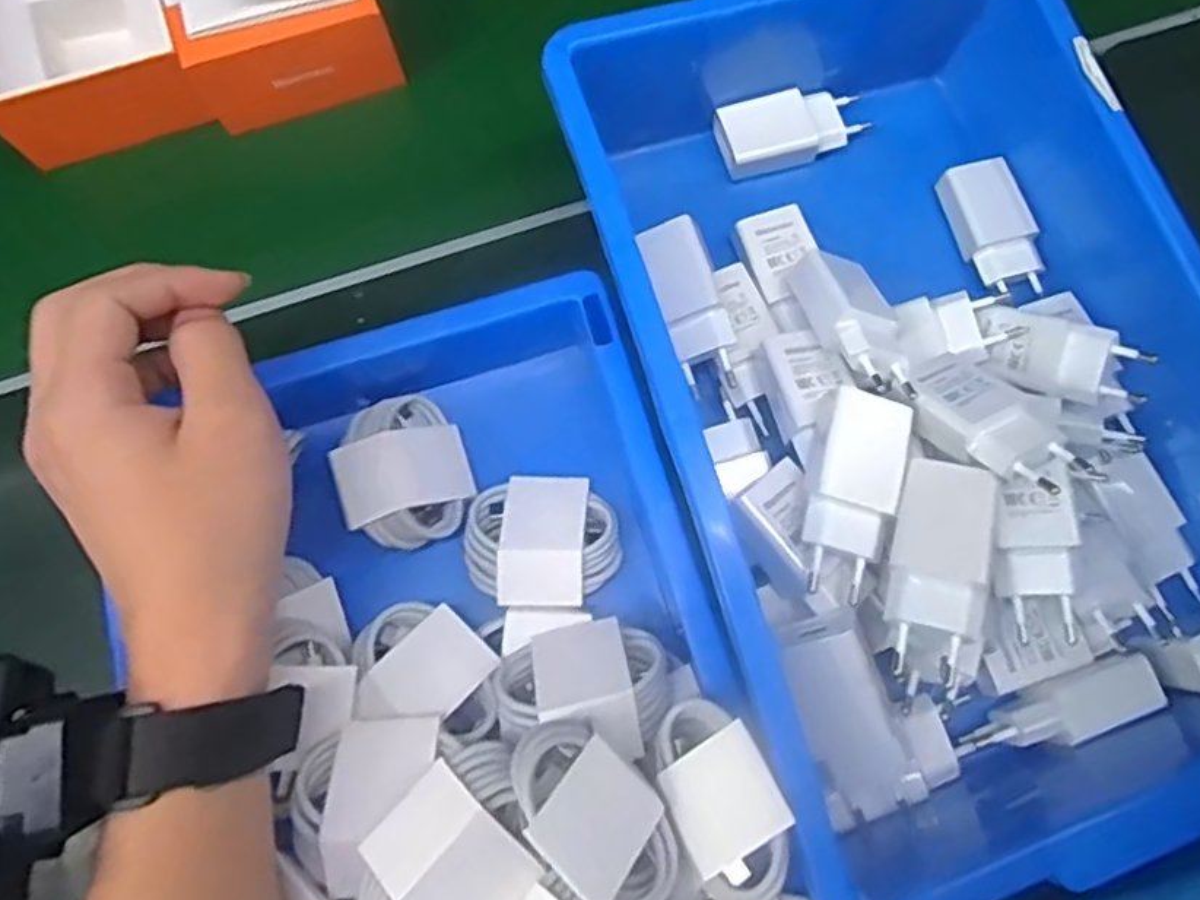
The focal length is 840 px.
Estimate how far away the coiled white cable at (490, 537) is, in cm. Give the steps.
Edges: (462, 538), (620, 538)
True size ~ 6.8 cm
Size in pixels = 620 - 462 = 158 px
Depth = focal length * true size / size in pixels = 840 * 6.8 / 158 = 36.2 cm
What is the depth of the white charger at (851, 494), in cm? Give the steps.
Edges: (869, 391), (815, 591)
True size ~ 8.5 cm
Size in pixels = sqrt((869 - 815)**2 + (591 - 391)**2) = 207 px
Depth = focal length * true size / size in pixels = 840 * 8.5 / 207 = 34.5 cm
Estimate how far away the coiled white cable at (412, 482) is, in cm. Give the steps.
Edges: (379, 401), (424, 546)
True size ~ 6.6 cm
Size in pixels = sqrt((424 - 379)**2 + (546 - 401)**2) = 152 px
Depth = focal length * true size / size in pixels = 840 * 6.6 / 152 = 36.5 cm
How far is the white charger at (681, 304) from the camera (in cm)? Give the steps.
Edges: (663, 222), (732, 417)
True size ~ 9.6 cm
Size in pixels = sqrt((732 - 663)**2 + (417 - 222)**2) = 207 px
Depth = focal length * true size / size in pixels = 840 * 9.6 / 207 = 39.0 cm
